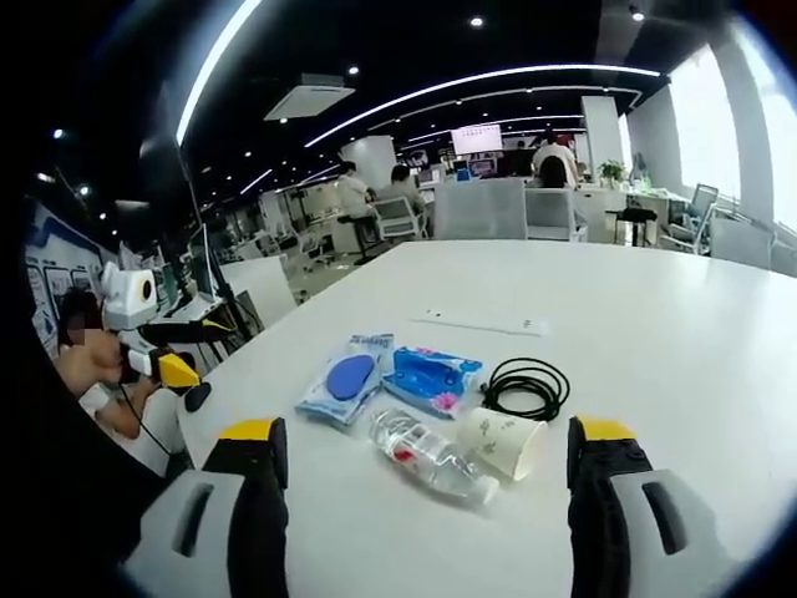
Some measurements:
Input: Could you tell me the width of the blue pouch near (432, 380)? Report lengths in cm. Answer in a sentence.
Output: The width across the blue pouch near (432, 380) works out to 9.0 cm.
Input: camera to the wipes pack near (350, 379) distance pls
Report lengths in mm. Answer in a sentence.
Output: The estimated depth of the wipes pack near (350, 379) from the camera is 454 mm.
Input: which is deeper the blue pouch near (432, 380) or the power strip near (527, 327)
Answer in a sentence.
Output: Of the blue pouch near (432, 380) and the power strip near (527, 327), the more remote from the camera is the power strip.
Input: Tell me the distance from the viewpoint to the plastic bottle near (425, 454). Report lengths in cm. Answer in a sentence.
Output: Along the camera's viewing axis, the plastic bottle near (425, 454) is 25.2 cm out.
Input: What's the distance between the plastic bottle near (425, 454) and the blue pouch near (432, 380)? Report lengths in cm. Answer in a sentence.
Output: A straight line from the plastic bottle near (425, 454) to the blue pouch near (432, 380) would be 15.1 cm long.
